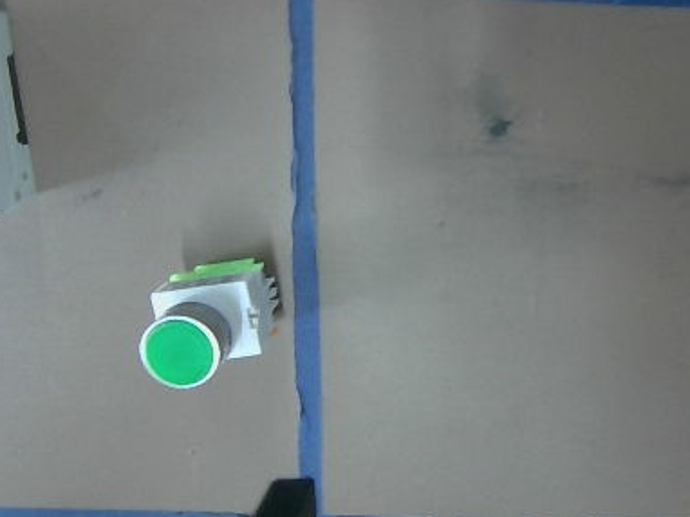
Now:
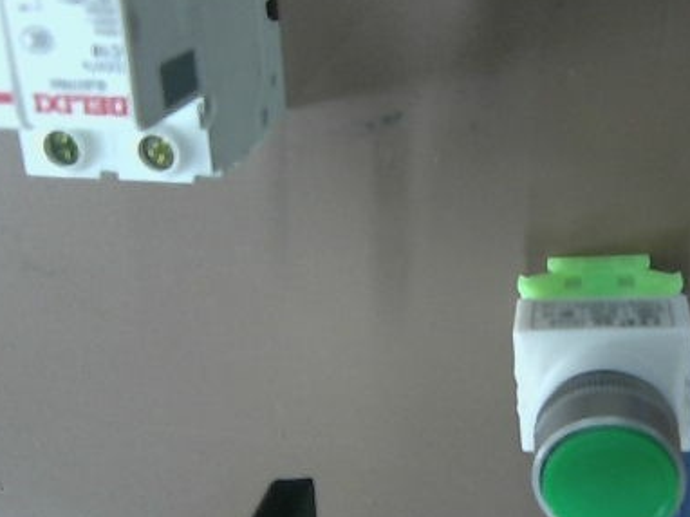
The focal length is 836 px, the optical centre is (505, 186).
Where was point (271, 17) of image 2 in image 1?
[21, 142]
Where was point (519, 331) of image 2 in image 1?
[155, 293]
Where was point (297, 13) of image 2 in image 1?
[40, 141]
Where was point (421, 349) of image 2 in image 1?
[131, 332]
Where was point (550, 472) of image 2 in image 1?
[147, 349]
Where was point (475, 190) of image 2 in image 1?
[149, 230]
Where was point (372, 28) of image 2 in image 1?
[81, 144]
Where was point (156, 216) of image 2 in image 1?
out of view
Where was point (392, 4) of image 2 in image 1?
[90, 130]
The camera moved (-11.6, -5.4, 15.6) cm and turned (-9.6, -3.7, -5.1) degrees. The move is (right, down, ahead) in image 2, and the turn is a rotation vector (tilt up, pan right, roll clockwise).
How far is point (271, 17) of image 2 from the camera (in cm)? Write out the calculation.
In image 1: (21, 142)
Lens distortion: small
Without the rotation = (21, 142) rotated by (9.6, 3.7, 5.1) degrees = (91, -38)
Parallax in x = 91 - 271 = -180 px
Pixels from centre = 91 - 505 = -414 px
Depth = (focal length * move right - pixels from centre * move ahead) / parallax = (836 * (-11.6) - (-414) * 15.6) / (-180) = (-9697.6 - (-6458.4)) / (-180) = -3239.2 / (-180) = 18.0 cm
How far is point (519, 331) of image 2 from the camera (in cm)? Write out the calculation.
In image 1: (155, 293)
Lens distortion: small
Without the rotation = (155, 293) rotated by (9.6, 3.7, 5.1) degrees = (217, 123)
Parallax in x = 217 - 519 = -302 px
Pixels from centre = 217 - 505 = -288 px
Depth = (focal length * move right - pixels from centre * move ahead) / parallax = (836 * (-11.6) - (-288) * 15.6) / (-302) = (-9697.6 - (-4492.8)) / (-302) = -5204.8 / (-302) = 17.2 cm
